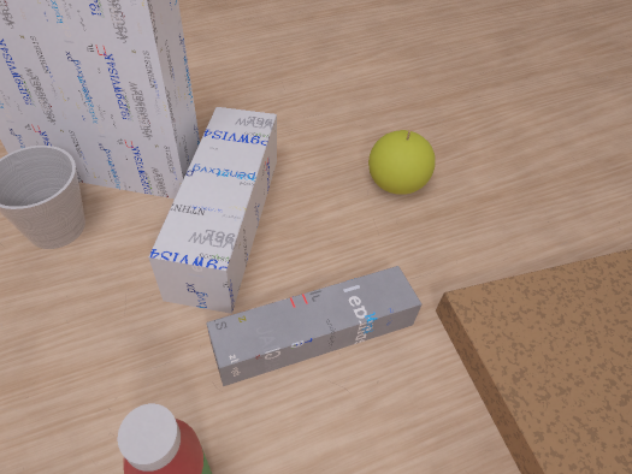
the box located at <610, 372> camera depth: 410 millimeters
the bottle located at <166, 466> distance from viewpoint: 257 millimeters
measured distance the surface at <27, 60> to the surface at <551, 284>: 503 millimeters
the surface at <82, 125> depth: 472 millimeters
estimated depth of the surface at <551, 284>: 458 millimeters
